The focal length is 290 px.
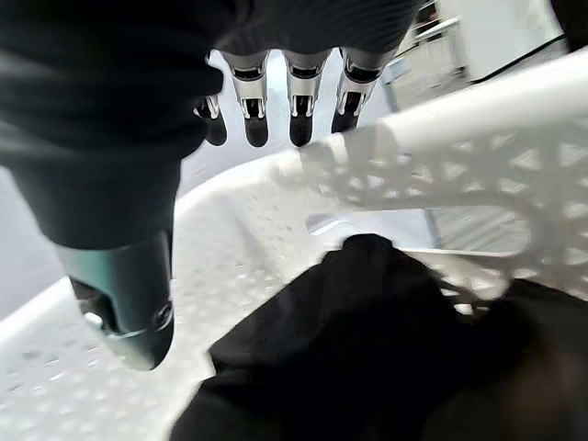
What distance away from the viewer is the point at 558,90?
82mm

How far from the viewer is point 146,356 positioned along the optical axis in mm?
82

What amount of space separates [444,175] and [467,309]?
5.8 centimetres

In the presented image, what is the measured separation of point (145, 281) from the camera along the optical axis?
70mm

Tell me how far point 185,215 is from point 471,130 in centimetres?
18.0

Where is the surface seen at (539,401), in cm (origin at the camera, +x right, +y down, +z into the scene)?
(6.7, 4.4, 7.4)

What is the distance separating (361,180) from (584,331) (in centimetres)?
9.8

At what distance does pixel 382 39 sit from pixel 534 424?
0.11 meters

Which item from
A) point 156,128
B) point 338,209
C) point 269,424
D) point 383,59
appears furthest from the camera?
point 338,209

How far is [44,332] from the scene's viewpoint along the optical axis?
0.519 ft

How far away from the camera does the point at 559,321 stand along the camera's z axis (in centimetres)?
8.5

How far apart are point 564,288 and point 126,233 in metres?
0.15

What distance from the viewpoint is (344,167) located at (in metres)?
0.15

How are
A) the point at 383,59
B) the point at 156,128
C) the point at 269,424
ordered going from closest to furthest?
1. the point at 156,128
2. the point at 269,424
3. the point at 383,59

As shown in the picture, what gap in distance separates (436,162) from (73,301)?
0.20 m

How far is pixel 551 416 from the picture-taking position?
2.83 inches

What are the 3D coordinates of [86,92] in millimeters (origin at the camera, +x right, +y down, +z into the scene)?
(-32, -23, 48)

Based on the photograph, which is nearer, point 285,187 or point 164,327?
point 164,327

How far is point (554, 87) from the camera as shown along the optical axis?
83 millimetres

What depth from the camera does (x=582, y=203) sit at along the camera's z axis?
9.1 cm

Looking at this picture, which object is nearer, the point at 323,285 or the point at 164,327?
the point at 164,327

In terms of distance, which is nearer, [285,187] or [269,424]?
[269,424]

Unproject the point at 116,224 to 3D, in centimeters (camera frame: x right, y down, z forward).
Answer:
(-3.4, -0.2, 6.1)
